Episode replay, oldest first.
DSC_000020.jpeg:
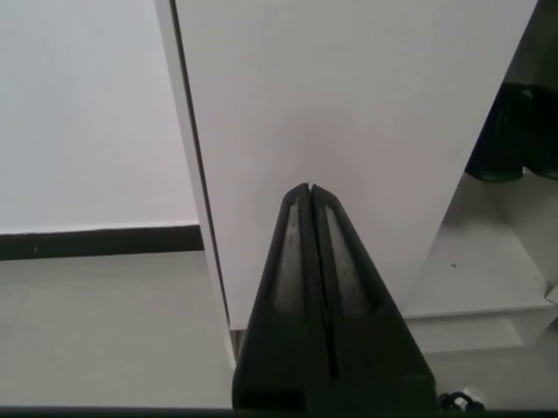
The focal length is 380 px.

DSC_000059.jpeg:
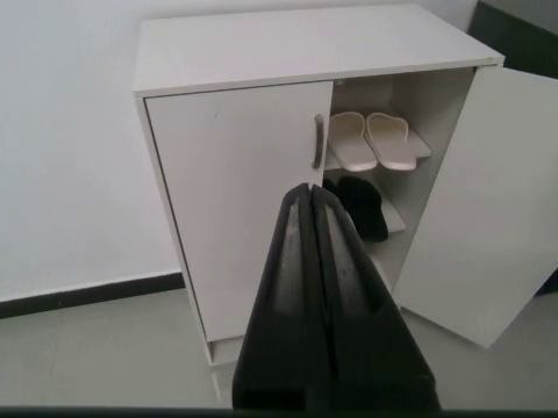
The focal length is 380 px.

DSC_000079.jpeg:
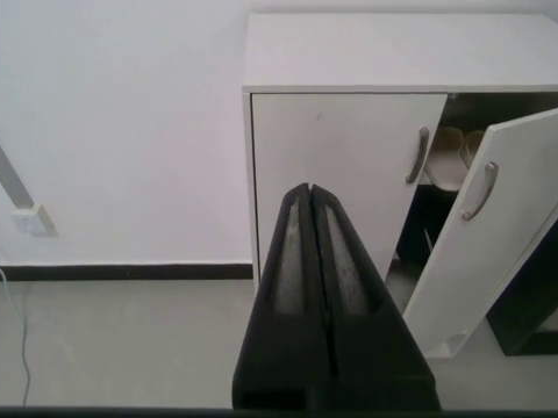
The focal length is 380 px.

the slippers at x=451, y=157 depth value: 614 mm
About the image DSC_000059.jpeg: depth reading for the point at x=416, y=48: 490 mm
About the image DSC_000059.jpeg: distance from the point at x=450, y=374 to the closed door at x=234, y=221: 705 mm
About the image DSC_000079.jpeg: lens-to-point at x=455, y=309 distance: 703 mm
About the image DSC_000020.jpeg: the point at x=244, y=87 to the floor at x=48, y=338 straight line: 570 mm
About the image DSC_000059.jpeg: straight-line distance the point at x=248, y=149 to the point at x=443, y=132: 335 mm
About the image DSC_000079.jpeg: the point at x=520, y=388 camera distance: 878 mm
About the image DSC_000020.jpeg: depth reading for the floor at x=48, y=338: 595 mm
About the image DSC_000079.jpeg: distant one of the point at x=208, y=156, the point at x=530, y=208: the point at x=208, y=156
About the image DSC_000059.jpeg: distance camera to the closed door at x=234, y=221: 557 mm
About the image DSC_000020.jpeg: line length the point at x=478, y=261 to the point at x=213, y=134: 464 mm
